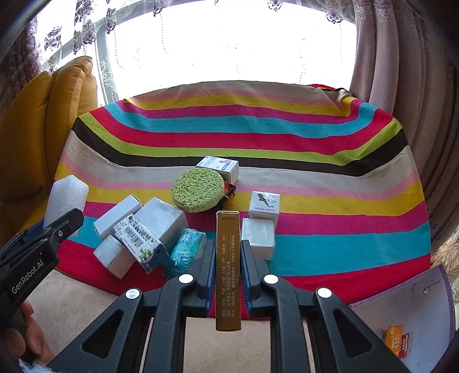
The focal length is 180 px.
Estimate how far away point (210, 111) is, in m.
0.493
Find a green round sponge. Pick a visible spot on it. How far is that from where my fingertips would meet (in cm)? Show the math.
Where the fingertips would meet: pixel (227, 246), depth ≈ 12.9 cm
Green round sponge: pixel (198, 189), depth ≈ 24.6 cm
Ahead = object depth − fingertip depth = 24.6 − 12.9 = 11.7 cm
Right of the fingertips ≈ -4.0 cm
Down from the fingertips ≈ -4.8 cm
Straight-line distance = √(ahead² + right² + down²) = √(11.7² + (-4.0)² + (-4.8)²) = 13.3 cm
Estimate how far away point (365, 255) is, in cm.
19.3
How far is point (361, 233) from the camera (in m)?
0.222
